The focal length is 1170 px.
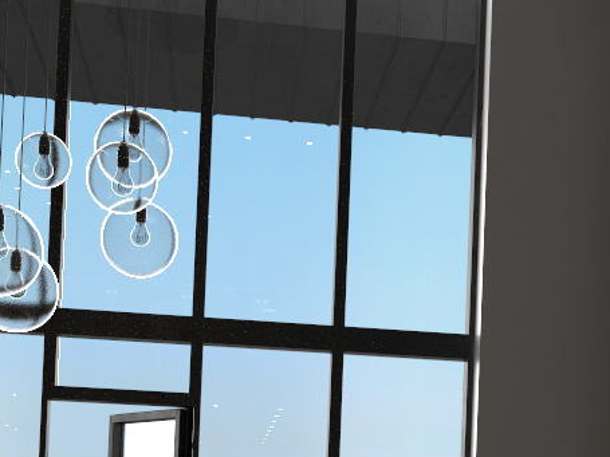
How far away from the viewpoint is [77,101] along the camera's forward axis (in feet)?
25.0

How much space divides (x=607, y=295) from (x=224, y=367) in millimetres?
2430

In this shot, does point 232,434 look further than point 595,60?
No

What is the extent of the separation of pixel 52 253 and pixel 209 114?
127 centimetres

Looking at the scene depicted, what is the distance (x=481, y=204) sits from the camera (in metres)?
7.48

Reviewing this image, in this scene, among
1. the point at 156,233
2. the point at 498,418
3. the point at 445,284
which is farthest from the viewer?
the point at 445,284

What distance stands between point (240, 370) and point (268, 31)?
2.13 metres

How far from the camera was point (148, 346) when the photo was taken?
7294 millimetres

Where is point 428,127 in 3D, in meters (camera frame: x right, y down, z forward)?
(0.79, -0.62, 7.78)

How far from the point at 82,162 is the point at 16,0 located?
104 cm

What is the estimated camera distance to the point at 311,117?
7729 millimetres

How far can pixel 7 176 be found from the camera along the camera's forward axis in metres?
7.48

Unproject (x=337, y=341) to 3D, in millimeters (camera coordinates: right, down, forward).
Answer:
(194, 680, 7282)

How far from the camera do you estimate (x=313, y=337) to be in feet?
23.9

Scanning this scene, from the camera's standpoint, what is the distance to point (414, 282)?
7523mm

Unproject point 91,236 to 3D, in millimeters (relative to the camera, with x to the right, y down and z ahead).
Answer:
(-1285, 66, 7432)

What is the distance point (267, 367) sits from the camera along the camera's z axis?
7.31 metres

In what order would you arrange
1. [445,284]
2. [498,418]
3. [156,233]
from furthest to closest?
1. [445,284]
2. [498,418]
3. [156,233]

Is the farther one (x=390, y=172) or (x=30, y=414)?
(x=390, y=172)

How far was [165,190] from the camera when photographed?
7540 mm

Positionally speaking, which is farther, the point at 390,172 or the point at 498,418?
the point at 390,172

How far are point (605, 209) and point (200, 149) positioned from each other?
8.29 ft

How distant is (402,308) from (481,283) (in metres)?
0.54
